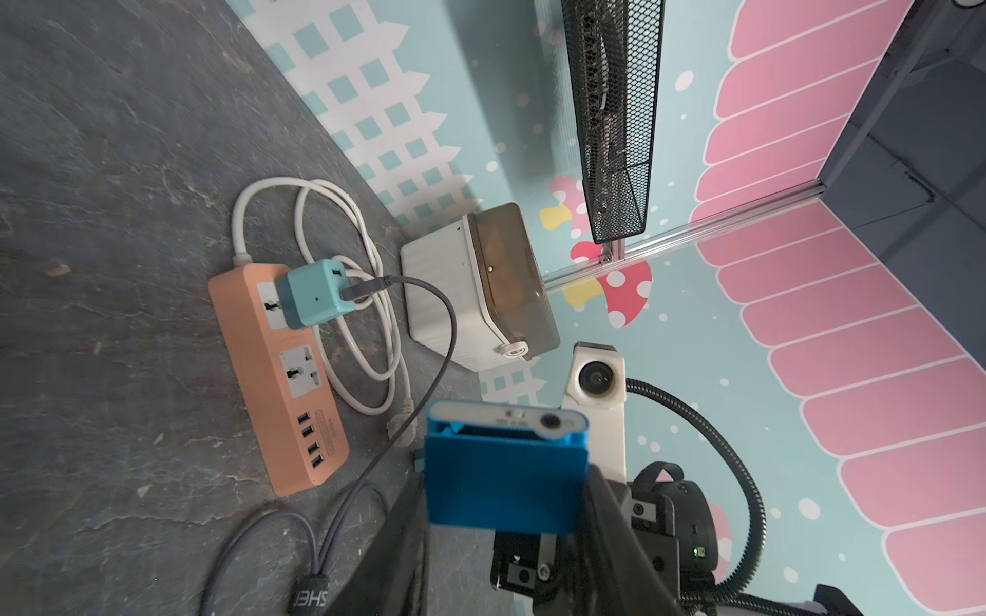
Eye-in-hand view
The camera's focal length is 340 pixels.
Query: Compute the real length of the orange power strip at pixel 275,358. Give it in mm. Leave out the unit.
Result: 154
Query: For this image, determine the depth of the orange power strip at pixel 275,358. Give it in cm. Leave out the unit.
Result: 24.3
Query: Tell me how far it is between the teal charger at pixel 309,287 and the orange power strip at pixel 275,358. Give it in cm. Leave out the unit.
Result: 5.2
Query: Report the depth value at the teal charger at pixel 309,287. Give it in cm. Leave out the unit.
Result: 25.7
